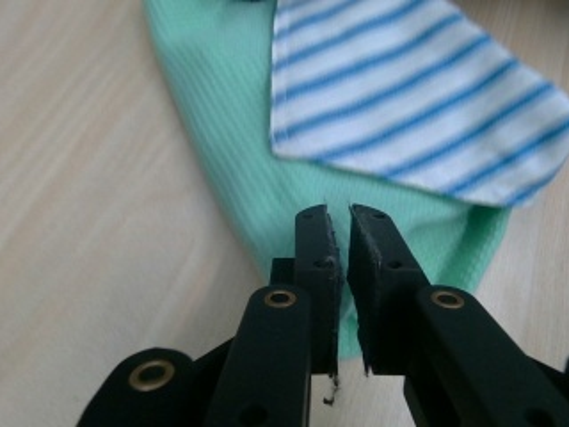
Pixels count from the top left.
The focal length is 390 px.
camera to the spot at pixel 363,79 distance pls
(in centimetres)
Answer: 16.4 cm.
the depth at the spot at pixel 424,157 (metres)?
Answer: 0.149 m.
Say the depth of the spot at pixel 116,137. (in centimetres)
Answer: 15.7 cm.
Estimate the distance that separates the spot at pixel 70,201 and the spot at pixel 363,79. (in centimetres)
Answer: 12.6 cm.
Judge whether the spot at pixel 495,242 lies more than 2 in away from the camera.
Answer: Yes.
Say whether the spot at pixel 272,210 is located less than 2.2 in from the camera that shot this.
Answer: No.
